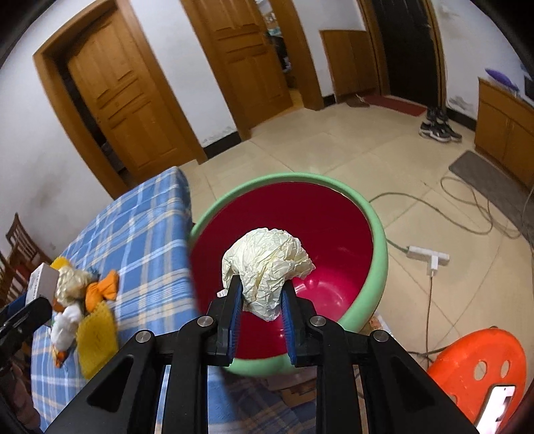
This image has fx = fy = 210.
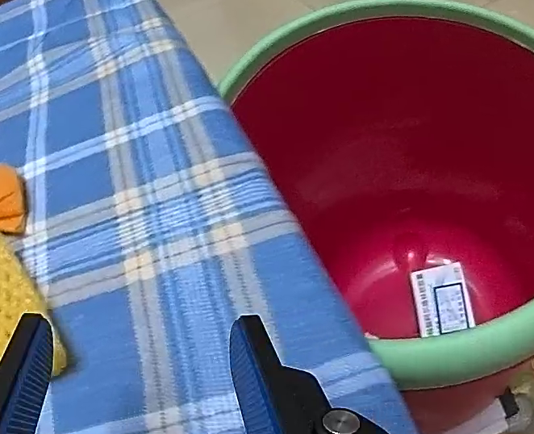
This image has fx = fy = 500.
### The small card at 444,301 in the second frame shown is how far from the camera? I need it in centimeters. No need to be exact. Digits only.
42

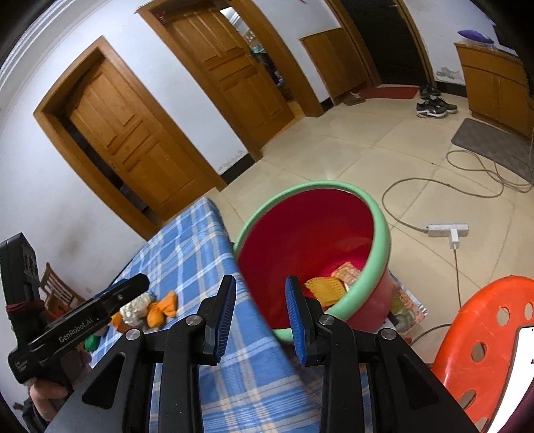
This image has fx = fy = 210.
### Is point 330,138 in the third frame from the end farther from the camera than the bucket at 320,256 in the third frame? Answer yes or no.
yes

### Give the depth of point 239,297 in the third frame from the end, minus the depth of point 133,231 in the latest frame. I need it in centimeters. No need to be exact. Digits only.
-165

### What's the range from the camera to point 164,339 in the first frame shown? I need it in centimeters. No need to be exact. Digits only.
7

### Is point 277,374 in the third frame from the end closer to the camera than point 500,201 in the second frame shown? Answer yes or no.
yes

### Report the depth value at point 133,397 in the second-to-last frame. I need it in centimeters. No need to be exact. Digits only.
16

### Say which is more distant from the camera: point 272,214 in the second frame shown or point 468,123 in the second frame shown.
point 468,123 in the second frame shown

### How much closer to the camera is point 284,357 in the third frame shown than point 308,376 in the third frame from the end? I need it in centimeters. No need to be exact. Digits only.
13

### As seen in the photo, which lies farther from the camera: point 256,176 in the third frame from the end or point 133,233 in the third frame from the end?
point 256,176 in the third frame from the end

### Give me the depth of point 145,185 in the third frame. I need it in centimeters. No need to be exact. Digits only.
196

